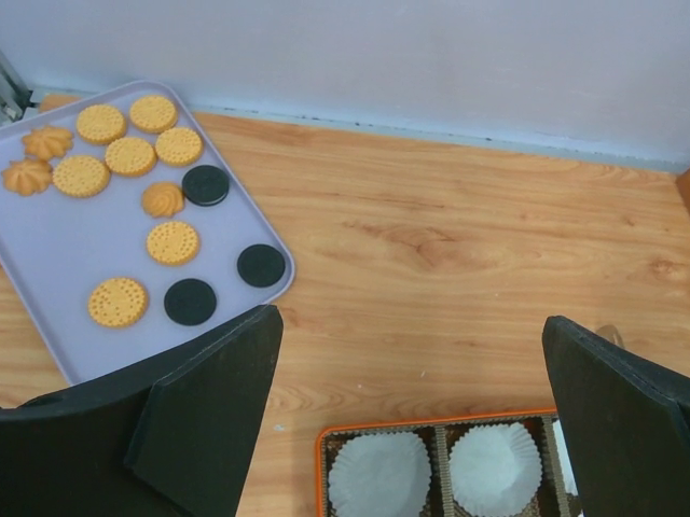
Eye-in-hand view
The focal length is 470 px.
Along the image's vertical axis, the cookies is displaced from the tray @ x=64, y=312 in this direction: up.
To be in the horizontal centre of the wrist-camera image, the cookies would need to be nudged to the right.
